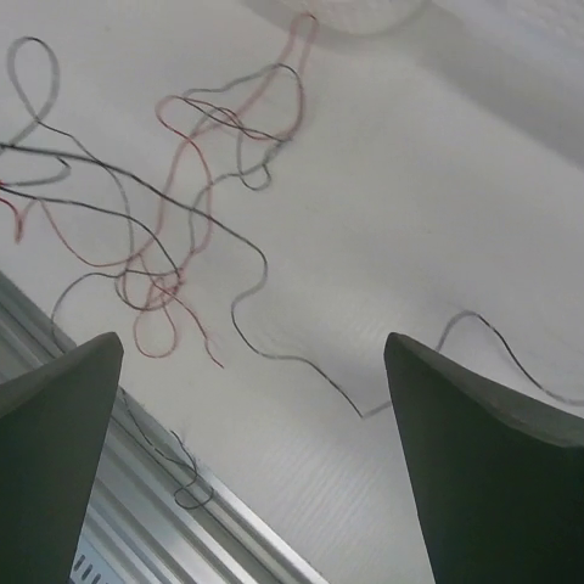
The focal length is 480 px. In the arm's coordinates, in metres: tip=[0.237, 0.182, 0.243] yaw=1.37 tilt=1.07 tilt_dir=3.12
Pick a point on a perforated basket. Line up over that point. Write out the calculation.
Perforated basket: at (358, 21)
Where the gripper would land: (348, 365)
Offset right in the image ≈ 0.023 m
Offset up in the image ≈ 0.260 m
Image right, in the arm's axes = (cos(yaw), sin(yaw)) = (cos(1.37), sin(1.37)) = (0.199, 0.980)
Image up, in the arm's axes = (-sin(yaw), cos(yaw)) = (-0.980, 0.199)
Move = offset right × image right + offset up × image up = 0.023 × (0.199, 0.980) + 0.260 × (-0.980, 0.199) = (-0.250, 0.074) m
Goal = tip + move = (0.237, 0.182) + (-0.250, 0.074) = (-0.013, 0.256) m
Length of the move = √((-0.250)² + 0.074²) = 0.261 m
Lined up before moving (within 0.02 m)? 0.261 ≥ 0.02, so no
